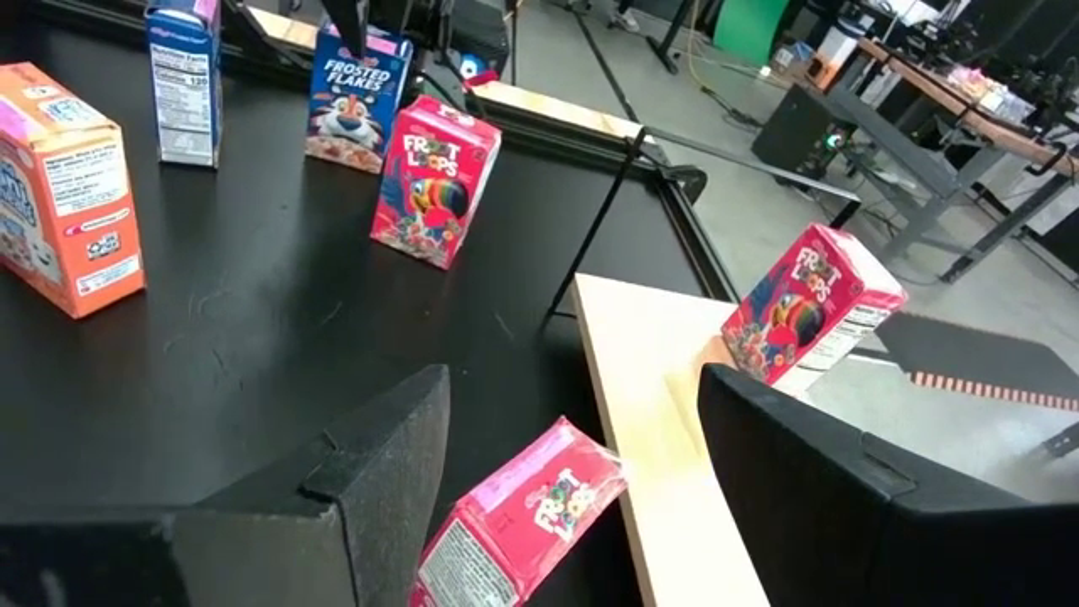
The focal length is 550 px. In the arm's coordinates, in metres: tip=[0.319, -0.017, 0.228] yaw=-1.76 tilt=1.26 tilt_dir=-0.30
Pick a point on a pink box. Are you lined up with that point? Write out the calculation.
Pink box: pixel (830, 294)
Where the gripper would land if lowered straight down: below the image
Error right in the image ≈ 0.236 m
Error up in the image ≈ 0.226 m
Image right, in the arm's axes = (cos(yaw), sin(yaw)) = (cos(-1.76), sin(-1.76)) = (-0.188, -0.982)
Image up, in the arm's axes = (-sin(yaw), cos(yaw)) = (0.982, -0.188)
Move = error right · image right + error up · image up = 0.236 · (-0.188, -0.982) + 0.226 · (0.982, -0.188) = (0.178, -0.274) m
New position = tip + move = (0.319, -0.017) + (0.178, -0.274) = (0.497, -0.291) m
Length of the move = √(0.178² + (-0.274)²) = 0.327 m
Lined up (within 0.02 m)? 0.327 ≥ 0.02, so no
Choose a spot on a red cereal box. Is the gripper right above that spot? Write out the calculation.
Red cereal box: pixel (444, 144)
Where the gripper would land if lowered straight down: below the image
Error right in the image ≈ -0.046 m
Error up in the image ≈ 0.316 m
Image right, in the arm's axes = (cos(yaw), sin(yaw)) = (cos(-1.76), sin(-1.76)) = (-0.188, -0.982)
Image up, in the arm's axes = (-sin(yaw), cos(yaw)) = (0.982, -0.188)
Move = error right · image right + error up · image up = -0.046 · (-0.188, -0.982) + 0.316 · (0.982, -0.188) = (0.319, -0.014) m
New position = tip + move = (0.319, -0.017) + (0.319, -0.014) = (0.638, -0.031) m
Length of the move = √(0.319² + (-0.014)²) = 0.319 m
Lined up (within 0.02 m)? 0.319 ≥ 0.02, so no
